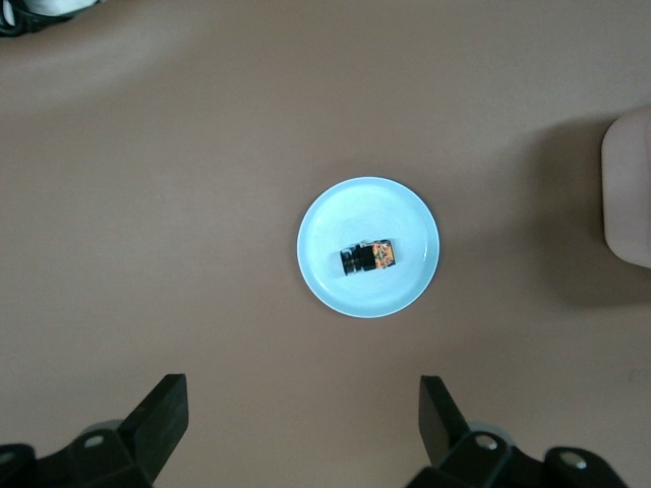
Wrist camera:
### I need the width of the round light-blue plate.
18.6 cm.

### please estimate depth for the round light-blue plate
52.1 cm.

